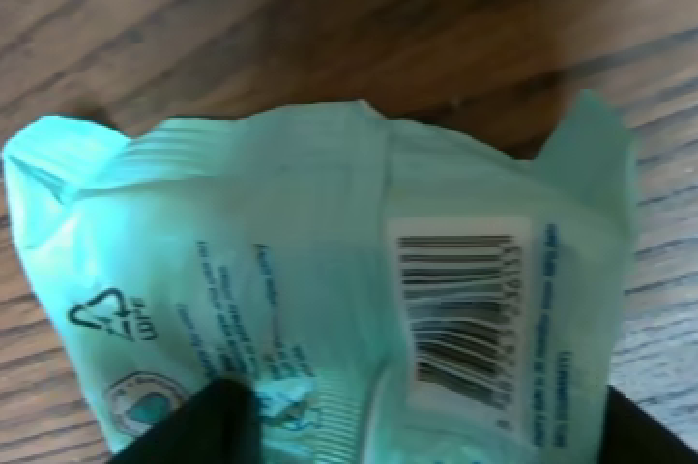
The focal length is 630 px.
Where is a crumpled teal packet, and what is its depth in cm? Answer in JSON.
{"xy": [314, 267], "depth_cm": 7.4}
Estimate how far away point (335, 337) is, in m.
0.078
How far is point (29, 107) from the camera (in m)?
0.091
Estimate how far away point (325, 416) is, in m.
0.082
